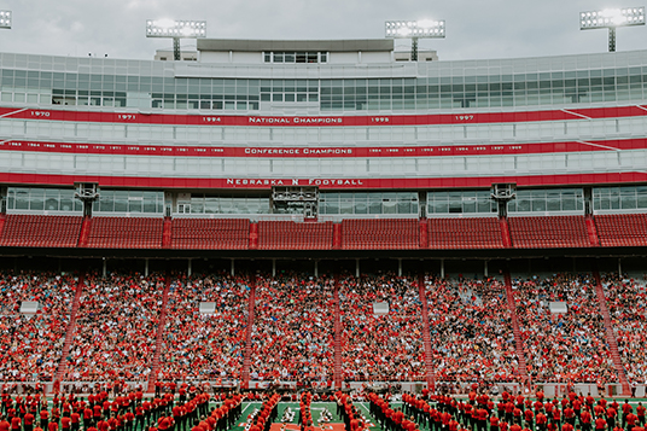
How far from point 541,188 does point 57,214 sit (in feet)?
110

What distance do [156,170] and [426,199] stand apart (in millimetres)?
19244

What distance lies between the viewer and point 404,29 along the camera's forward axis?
62.9 metres

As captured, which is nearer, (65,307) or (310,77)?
(65,307)

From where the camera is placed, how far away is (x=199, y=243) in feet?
172

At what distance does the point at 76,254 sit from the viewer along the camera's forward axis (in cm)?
5164

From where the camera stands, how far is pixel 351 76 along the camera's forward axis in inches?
2303

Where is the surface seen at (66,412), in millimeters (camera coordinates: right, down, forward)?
(-8151, 6244, 25178)

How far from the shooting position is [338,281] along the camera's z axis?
5269 cm

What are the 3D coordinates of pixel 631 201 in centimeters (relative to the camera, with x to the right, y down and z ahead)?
(2110, -100, 5489)

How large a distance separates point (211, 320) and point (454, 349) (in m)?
14.6

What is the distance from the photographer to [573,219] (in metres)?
54.5

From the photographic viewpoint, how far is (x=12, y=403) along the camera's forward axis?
28.7 m

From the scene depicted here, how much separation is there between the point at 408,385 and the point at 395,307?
825 centimetres

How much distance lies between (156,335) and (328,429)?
2120 cm

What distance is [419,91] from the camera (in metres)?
58.1

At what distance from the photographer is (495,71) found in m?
58.1

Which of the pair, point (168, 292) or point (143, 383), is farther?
point (168, 292)

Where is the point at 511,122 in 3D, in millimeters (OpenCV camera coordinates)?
(13375, -6641, 56979)

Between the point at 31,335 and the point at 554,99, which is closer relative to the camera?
the point at 31,335

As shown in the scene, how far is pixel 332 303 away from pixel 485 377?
1140 cm
